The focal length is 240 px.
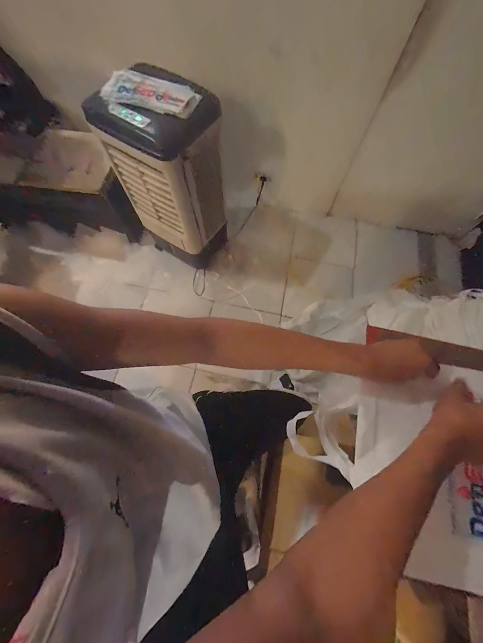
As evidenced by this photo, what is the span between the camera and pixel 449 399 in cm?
39.0

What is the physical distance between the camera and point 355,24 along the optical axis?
88.0 centimetres

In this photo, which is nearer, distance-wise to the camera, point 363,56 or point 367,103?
point 363,56

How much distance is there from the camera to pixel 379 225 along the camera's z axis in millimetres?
1381

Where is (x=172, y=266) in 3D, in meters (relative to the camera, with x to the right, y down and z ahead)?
(-0.448, -0.357, 1.546)

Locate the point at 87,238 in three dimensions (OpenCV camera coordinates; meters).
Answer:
(-0.915, -0.497, 1.417)

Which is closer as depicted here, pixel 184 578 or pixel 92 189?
pixel 184 578

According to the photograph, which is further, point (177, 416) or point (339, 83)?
point (339, 83)

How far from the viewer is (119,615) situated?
0.187 metres

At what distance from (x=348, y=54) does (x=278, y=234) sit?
2.480 ft

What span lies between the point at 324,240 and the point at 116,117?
1120mm

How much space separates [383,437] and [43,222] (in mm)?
1802

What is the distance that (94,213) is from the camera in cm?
130.8

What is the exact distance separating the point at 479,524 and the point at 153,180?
4.154 ft

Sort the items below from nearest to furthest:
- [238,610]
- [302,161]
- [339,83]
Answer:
[238,610] → [339,83] → [302,161]

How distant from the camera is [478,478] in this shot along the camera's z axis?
0.400 metres

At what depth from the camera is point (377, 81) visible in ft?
3.415

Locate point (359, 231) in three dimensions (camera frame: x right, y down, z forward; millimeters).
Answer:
(705, -539, 1421)

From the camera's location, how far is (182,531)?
37.8cm

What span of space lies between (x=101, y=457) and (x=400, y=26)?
1.503 meters

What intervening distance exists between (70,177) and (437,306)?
1903 millimetres

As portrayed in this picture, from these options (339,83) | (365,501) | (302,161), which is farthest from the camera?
(302,161)

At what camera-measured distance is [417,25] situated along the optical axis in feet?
2.763
